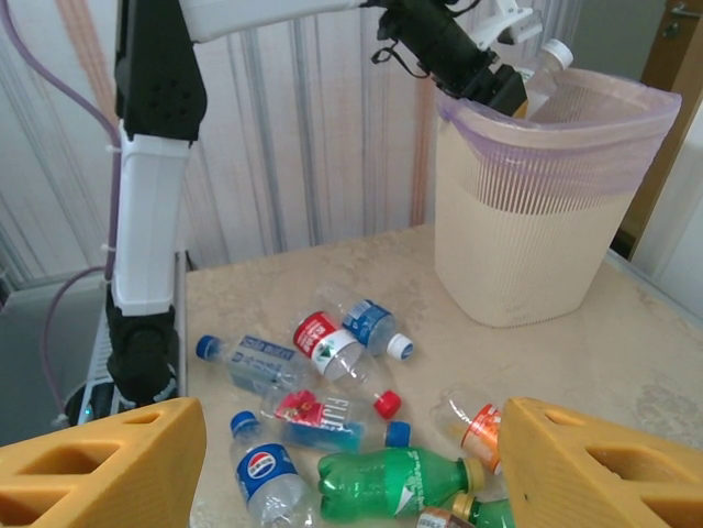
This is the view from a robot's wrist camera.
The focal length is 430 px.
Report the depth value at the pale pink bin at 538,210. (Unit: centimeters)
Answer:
49.3 cm
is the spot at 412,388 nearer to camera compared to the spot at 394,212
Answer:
yes
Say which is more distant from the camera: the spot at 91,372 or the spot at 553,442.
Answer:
the spot at 91,372
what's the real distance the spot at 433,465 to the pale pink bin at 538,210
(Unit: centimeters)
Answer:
29.9 cm
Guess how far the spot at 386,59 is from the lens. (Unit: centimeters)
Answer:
72.0 cm
